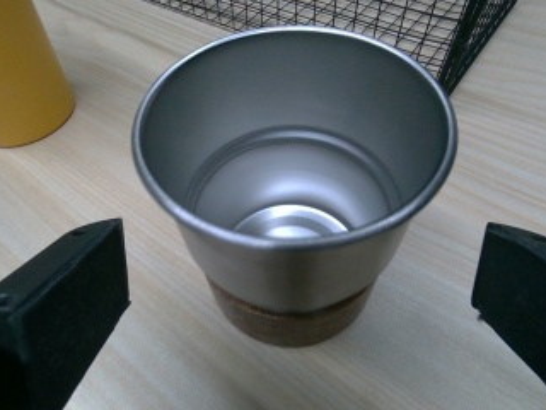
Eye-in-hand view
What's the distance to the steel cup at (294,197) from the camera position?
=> approx. 16.3 cm
